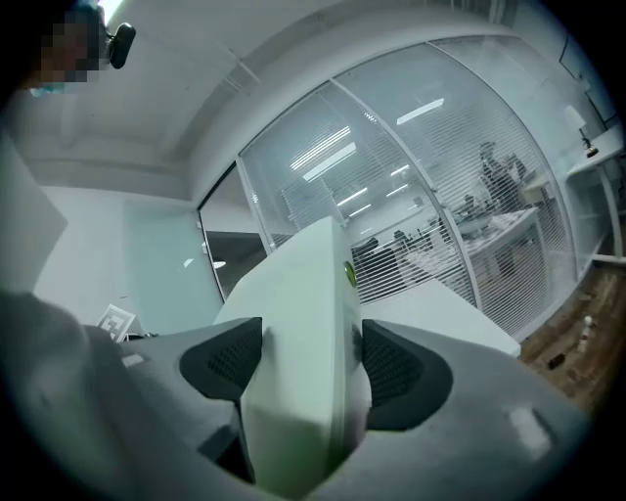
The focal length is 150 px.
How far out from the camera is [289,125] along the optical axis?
0.94 m

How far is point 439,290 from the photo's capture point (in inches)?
18.90

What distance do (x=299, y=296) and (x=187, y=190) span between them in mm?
2374

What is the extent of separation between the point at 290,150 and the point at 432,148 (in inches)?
35.43

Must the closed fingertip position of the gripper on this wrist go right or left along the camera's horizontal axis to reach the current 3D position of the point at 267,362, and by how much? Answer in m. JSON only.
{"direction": "left", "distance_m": 0.021}

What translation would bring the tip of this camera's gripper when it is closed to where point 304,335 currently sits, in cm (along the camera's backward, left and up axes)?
(3.1, -0.3, 0.5)

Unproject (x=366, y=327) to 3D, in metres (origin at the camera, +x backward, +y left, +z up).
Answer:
(-0.073, -0.030, -0.043)

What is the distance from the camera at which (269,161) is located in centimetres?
103.3

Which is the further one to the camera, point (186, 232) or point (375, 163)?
point (186, 232)

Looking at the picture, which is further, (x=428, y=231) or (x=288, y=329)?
(x=428, y=231)

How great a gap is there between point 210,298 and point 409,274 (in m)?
1.72

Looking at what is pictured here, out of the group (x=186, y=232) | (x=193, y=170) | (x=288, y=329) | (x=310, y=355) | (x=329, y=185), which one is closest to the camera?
(x=310, y=355)

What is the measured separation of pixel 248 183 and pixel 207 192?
2.271 feet

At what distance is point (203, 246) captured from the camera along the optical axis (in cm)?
147.6

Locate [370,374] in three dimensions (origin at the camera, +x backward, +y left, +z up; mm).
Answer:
(-65, -33, -71)

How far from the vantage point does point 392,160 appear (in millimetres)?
687

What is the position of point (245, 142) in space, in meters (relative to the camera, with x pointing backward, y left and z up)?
(-1.122, 0.616, 0.973)

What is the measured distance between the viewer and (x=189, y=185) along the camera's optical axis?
1.58 metres

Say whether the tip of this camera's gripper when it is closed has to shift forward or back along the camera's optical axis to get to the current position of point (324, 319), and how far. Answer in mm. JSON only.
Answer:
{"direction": "back", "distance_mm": 32}

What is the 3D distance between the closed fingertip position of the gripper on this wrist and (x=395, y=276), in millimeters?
777

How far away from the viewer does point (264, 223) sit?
3.542 feet

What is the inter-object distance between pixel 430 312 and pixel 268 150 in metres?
1.40

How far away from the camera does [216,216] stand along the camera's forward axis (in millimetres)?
1527

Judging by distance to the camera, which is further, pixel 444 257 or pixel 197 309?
pixel 197 309

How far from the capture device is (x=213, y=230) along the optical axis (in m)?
1.58

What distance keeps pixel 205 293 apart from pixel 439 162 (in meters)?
2.11

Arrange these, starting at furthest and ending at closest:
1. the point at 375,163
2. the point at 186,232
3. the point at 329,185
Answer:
the point at 186,232, the point at 329,185, the point at 375,163
